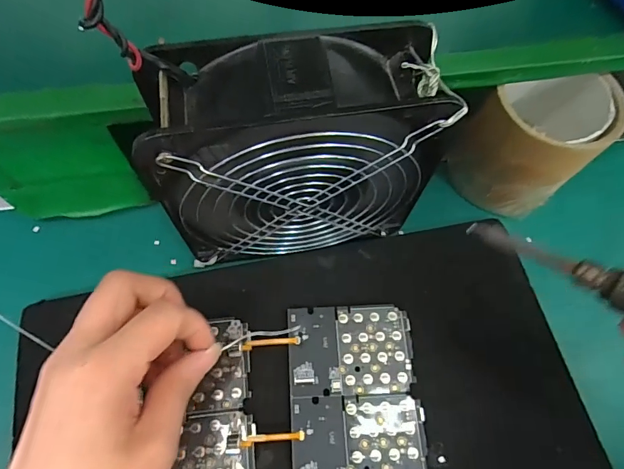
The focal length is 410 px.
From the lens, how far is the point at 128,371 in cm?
17.4

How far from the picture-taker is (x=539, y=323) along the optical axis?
286mm

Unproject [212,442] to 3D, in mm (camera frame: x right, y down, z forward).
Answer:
(-59, 123, 243)

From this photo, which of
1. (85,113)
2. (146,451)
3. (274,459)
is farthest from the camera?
(274,459)

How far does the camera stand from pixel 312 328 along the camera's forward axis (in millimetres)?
272

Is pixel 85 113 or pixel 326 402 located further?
pixel 326 402

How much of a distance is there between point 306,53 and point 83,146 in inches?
5.64

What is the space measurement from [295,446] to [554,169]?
23.8cm

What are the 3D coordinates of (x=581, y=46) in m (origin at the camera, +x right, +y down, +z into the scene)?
(0.170, -0.118, 0.259)

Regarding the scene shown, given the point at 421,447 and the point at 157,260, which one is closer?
the point at 421,447

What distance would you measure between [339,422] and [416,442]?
47 millimetres

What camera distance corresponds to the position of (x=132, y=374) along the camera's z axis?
0.579 ft

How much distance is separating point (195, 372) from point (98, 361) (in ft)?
0.187

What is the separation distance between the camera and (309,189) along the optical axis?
22.9 centimetres

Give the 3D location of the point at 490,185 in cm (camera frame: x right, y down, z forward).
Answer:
(13.1, -3.6, 30.2)

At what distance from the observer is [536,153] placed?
253 mm

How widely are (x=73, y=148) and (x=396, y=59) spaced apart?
18.8 cm

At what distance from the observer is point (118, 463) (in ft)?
0.548

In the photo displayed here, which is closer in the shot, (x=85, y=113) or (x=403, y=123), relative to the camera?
(x=403, y=123)

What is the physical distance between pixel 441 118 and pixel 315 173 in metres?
0.067

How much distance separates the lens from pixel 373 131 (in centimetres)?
19.2

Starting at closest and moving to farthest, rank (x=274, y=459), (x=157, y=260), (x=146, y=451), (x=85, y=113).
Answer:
(x=146, y=451) < (x=85, y=113) < (x=274, y=459) < (x=157, y=260)

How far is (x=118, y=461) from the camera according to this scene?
0.167 m
